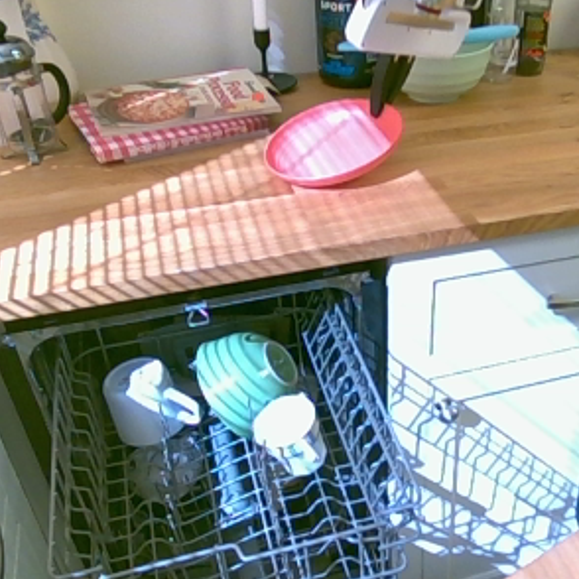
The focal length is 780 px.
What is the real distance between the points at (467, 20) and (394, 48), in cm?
12.5
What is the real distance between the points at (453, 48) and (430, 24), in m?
0.069
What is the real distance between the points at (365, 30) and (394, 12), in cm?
5.0
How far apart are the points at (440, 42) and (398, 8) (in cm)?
10.8
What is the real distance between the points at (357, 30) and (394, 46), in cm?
6.7
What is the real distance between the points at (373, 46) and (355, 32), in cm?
3.1
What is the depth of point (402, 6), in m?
0.979
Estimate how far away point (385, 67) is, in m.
1.054
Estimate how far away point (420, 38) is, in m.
1.038
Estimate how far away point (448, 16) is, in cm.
104.4
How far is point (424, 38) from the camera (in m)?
1.043
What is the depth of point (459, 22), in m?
1.067
